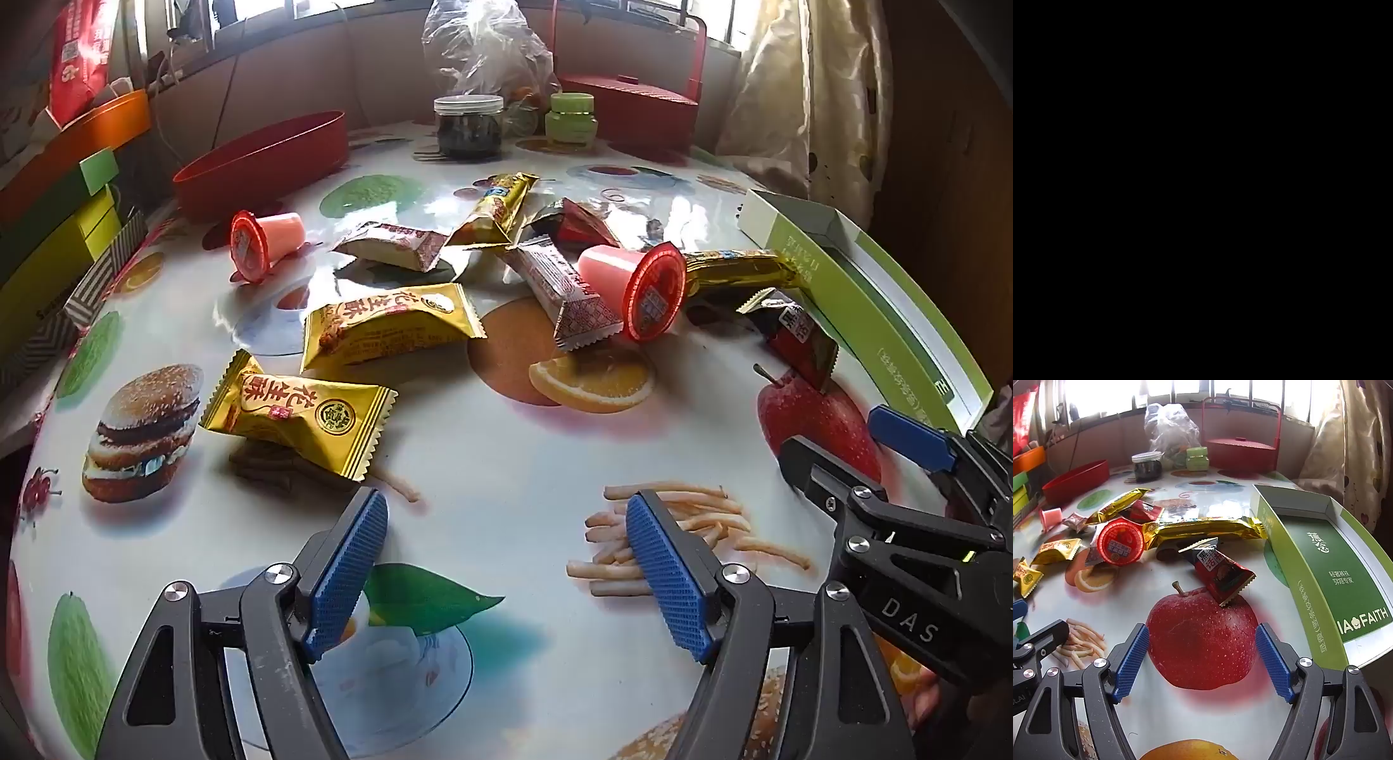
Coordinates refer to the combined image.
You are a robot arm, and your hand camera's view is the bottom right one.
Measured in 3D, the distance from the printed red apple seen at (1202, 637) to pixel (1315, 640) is 8.3 cm.
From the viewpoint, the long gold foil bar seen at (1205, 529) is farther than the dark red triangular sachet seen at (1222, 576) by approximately 4.0 cm.
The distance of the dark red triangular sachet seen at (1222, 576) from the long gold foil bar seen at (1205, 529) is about 6.3 cm.
